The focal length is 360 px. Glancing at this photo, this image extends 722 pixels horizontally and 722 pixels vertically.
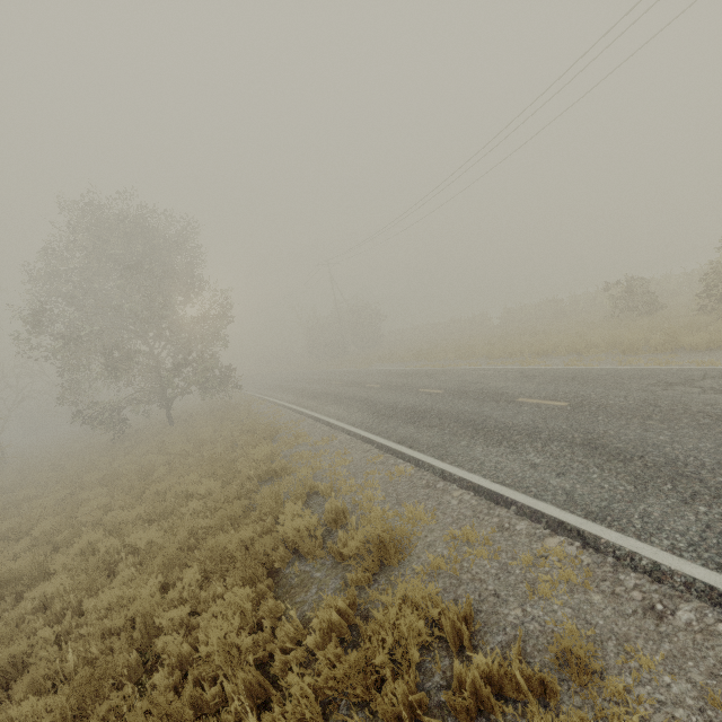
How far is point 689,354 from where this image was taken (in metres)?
10.9

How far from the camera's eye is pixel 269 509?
737 cm

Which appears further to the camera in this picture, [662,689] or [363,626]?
[363,626]

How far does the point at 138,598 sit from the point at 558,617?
584 centimetres

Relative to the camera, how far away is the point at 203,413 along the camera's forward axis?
2581 centimetres

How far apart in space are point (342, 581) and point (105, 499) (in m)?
9.72

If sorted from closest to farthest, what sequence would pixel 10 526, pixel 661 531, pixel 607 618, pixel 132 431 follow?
pixel 607 618 < pixel 661 531 < pixel 10 526 < pixel 132 431

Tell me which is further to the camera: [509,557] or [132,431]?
[132,431]

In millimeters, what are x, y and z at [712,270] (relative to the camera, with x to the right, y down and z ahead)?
(13119, -3390, 13477)

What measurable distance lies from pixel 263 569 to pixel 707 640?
5263 millimetres

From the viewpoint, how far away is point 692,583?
3.59m

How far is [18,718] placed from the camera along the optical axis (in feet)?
13.9

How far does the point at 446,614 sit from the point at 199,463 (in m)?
11.5

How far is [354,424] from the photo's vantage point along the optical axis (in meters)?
12.5

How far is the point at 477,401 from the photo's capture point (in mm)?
10969

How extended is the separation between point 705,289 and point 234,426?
68.3 feet

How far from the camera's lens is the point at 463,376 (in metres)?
15.2

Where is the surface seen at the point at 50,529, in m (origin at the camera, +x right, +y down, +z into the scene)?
(-8.48, 4.60, 9.85)

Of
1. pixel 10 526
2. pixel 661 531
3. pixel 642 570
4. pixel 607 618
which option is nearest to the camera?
pixel 607 618

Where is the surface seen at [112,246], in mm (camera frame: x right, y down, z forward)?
(-12435, -5724, 18047)

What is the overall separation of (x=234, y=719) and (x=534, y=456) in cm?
579

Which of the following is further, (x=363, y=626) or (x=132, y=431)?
(x=132, y=431)

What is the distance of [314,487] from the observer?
332 inches
